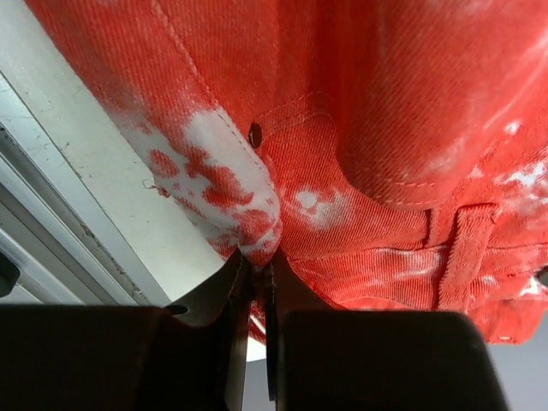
In the actual world, the spot at pixel [494, 205] is how far from the spot at pixel [68, 206]?
16.8 centimeters.
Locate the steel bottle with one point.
I don't see the steel bottle anywhere in the frame.
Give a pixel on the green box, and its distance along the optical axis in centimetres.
I don't see the green box anywhere in the frame.
